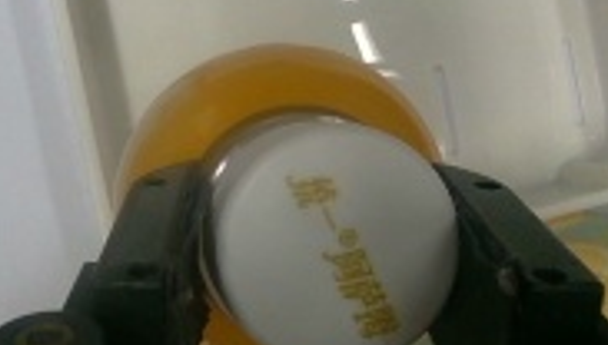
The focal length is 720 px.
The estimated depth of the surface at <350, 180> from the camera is 0.09 metres.
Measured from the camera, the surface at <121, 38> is 0.26 metres away.
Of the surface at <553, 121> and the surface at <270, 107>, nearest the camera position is the surface at <270, 107>.
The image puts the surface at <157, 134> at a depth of 0.13 metres.
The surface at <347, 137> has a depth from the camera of 0.09 metres.
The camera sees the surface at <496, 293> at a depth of 0.08 metres.
